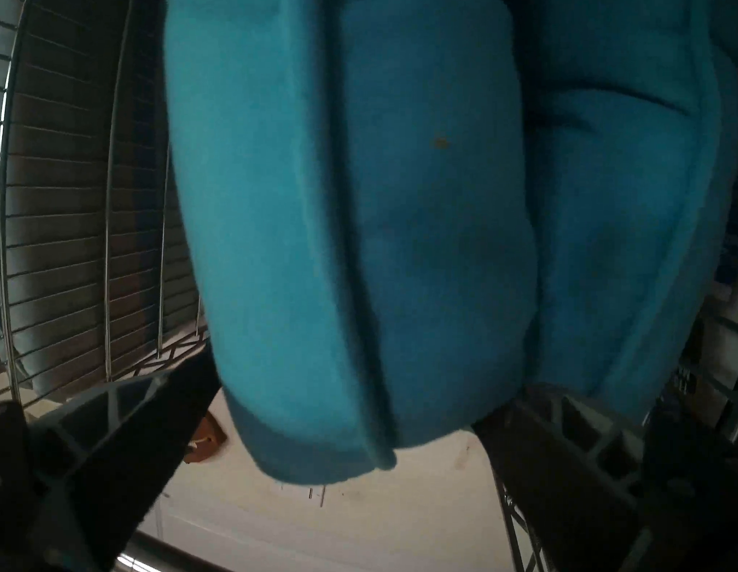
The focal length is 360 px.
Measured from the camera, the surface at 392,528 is 0.722 m away.
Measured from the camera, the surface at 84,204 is 0.236 m away.
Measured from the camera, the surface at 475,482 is 0.667 m away.
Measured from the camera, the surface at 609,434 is 0.065 m away.
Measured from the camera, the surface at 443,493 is 0.681 m away.
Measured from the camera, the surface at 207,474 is 0.761 m away.
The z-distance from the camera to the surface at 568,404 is 0.076 m.
